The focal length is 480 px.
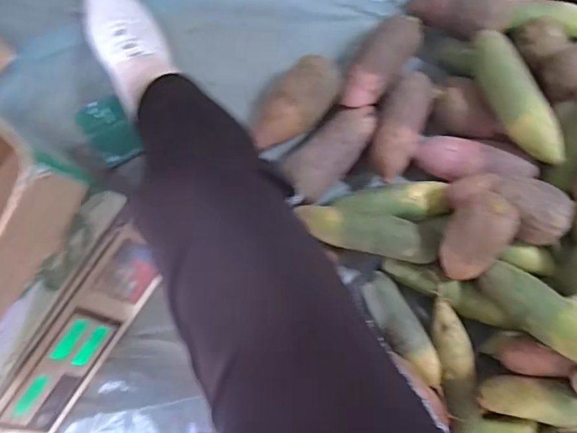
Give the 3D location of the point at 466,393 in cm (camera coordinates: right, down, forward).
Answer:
(23.8, 23.7, 63.2)

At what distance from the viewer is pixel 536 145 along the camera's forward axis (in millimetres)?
645

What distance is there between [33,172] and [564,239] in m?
0.659

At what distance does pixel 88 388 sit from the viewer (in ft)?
2.199

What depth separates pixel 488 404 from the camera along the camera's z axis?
2.014 ft

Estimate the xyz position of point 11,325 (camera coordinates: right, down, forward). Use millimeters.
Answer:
(-267, 105, 471)

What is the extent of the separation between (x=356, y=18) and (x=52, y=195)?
0.563 meters

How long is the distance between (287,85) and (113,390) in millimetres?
485

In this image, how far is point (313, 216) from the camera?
2.051ft

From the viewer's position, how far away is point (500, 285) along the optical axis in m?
0.637

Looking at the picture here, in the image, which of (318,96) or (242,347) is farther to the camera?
(318,96)

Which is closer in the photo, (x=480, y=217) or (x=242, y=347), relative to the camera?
(x=242, y=347)

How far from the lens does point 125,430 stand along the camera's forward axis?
2.223 ft

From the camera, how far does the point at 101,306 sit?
2.103ft

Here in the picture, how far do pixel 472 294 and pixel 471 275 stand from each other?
45 mm

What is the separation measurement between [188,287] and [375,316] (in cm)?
38.6

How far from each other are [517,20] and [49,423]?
0.855 meters

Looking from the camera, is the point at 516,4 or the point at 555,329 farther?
the point at 516,4

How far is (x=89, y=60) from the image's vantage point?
0.707 m

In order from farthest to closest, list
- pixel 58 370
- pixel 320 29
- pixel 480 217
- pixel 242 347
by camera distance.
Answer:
1. pixel 320 29
2. pixel 58 370
3. pixel 480 217
4. pixel 242 347

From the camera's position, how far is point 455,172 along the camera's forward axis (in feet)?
2.244

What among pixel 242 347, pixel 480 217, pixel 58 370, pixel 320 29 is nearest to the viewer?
pixel 242 347

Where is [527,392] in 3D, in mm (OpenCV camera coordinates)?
(310, 228, 612)
